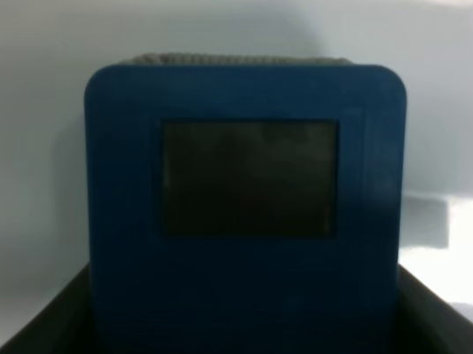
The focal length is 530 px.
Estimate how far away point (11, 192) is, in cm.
16.1
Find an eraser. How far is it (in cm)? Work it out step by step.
Position in the image: (245, 228)
Edge pixels: (90, 221), (398, 221)
Apparent span = 398 - 90 = 308 px
Real span ~ 5.7 cm
Depth = focal length * real span / apparent span = 530 * 5.7 / 308 = 9.8 cm
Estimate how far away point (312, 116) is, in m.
0.096
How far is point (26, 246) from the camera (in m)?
0.164
